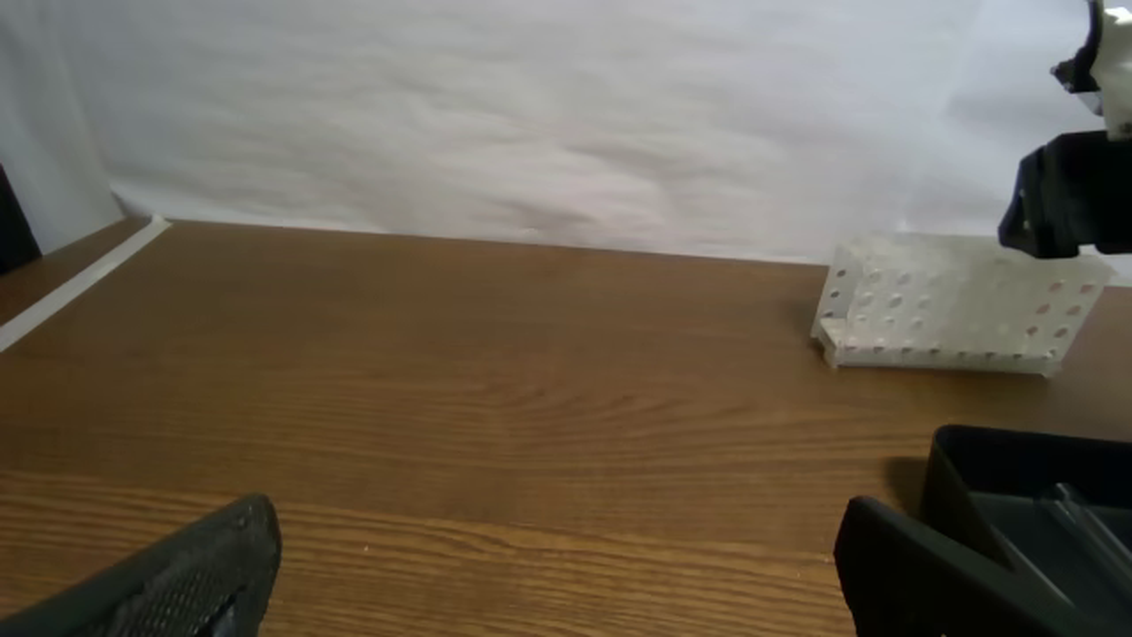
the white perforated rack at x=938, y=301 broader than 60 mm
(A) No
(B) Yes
(B)

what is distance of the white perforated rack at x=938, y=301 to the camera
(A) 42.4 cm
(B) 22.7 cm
(A)

